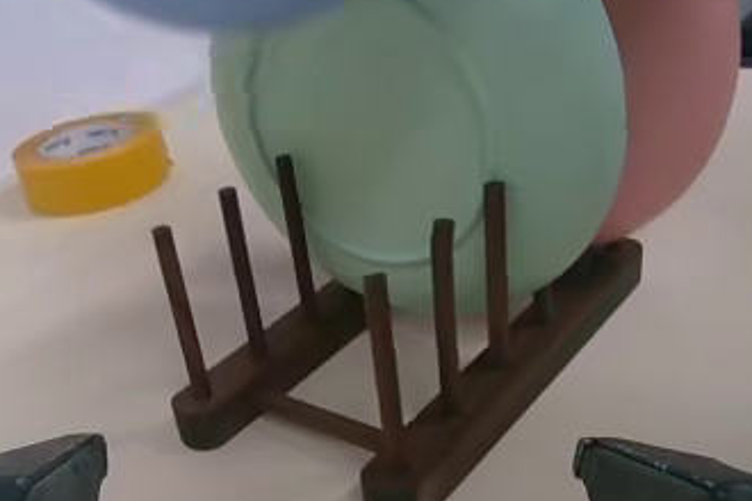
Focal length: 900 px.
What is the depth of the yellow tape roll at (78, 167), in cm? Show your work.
Physical size ≈ 9.6 cm
Edge pixels: (21, 182), (165, 146)
Apparent size = √((165 - 21)² + (182 - 146)²) = 148 px
Depth = focal length × physical size / apparent size = 900 × 9.6 / 148 = 58.4 cm
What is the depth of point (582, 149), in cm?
28.4
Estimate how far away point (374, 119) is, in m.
0.32
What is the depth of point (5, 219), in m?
0.60
